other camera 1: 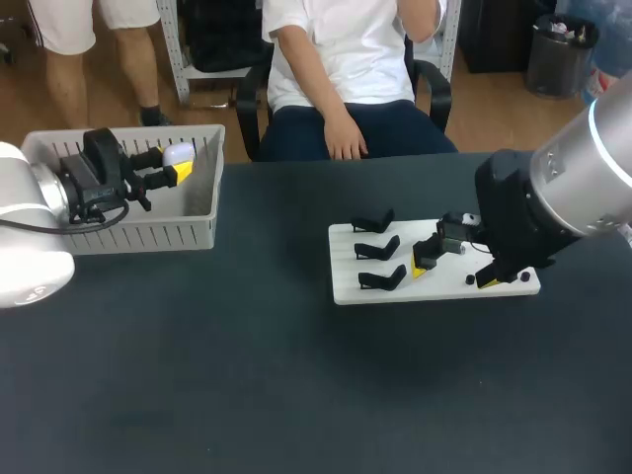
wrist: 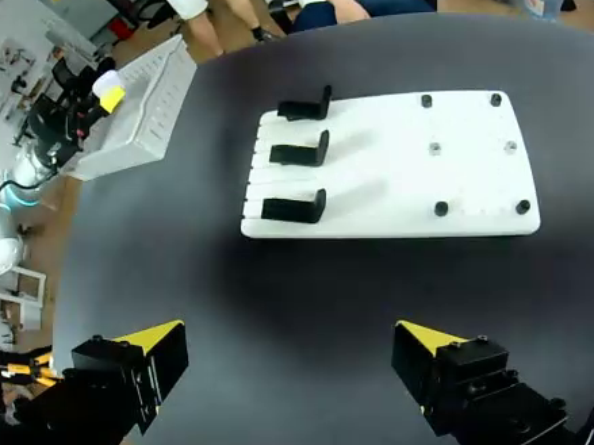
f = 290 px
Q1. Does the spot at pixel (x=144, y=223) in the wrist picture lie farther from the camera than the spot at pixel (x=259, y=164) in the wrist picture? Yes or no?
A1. Yes

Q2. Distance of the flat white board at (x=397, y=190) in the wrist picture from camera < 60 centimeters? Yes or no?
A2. Yes

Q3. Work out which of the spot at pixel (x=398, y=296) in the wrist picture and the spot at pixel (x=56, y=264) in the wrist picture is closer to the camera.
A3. The spot at pixel (x=398, y=296) in the wrist picture

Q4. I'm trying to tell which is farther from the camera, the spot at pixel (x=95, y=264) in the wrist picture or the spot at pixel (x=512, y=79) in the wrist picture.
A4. The spot at pixel (x=95, y=264) in the wrist picture

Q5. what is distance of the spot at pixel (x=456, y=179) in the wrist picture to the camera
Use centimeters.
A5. Approx. 23.0 centimeters

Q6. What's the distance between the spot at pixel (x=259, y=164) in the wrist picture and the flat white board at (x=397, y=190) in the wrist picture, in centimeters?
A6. Approx. 15.5 centimeters

